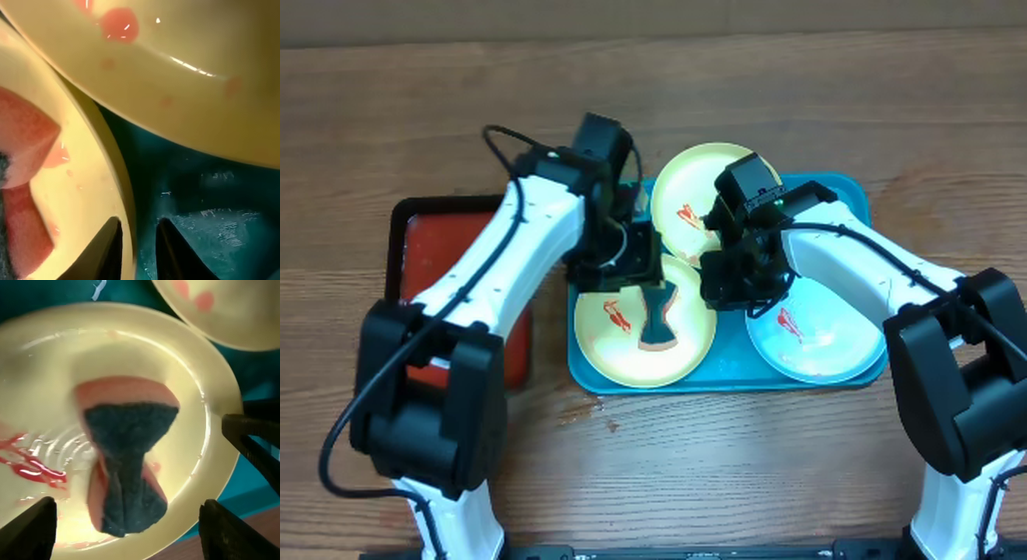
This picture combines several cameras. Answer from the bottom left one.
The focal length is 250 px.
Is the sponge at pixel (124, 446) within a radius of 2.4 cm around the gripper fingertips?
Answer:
no
